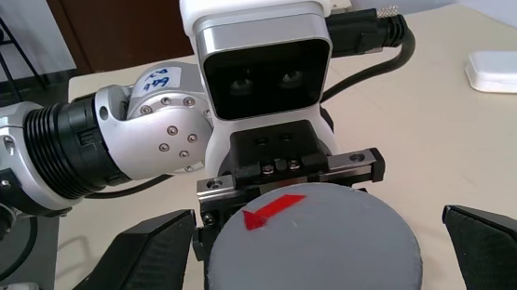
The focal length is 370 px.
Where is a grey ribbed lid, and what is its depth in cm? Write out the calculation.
Location: (315, 289)
Opposite edges: (209, 278), (421, 278)
Size in the image = 421 - 209 = 212 px
Physical size ≈ 4.1 cm
Depth = focal length × physical size / size in the image = 370 × 4.1 / 212 = 7.2 cm
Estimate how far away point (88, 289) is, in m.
0.06
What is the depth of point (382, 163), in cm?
14.0
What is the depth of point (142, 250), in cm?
7.3
